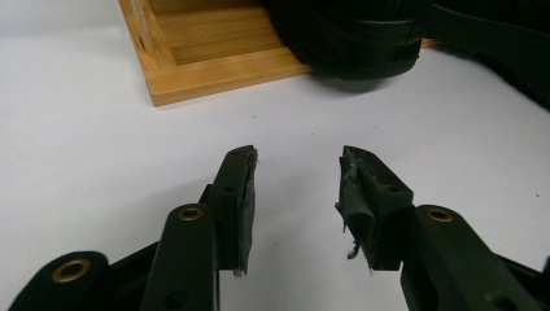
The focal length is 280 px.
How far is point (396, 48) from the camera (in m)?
0.17
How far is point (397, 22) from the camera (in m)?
0.15
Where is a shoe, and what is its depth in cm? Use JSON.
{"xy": [354, 38], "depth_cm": 16.2}
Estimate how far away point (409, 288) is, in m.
0.07
